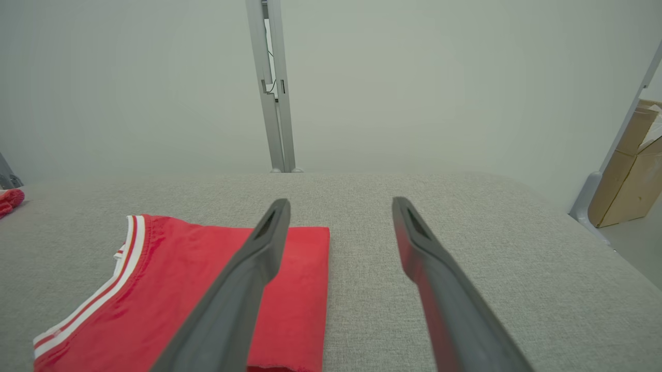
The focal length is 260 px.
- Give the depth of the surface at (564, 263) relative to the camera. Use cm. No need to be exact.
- 28 cm
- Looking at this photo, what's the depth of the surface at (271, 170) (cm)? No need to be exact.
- 81 cm
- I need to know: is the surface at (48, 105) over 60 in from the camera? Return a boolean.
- false
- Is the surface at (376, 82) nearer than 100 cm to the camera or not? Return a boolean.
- true
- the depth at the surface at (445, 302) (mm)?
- 65 mm
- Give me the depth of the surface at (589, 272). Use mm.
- 273 mm
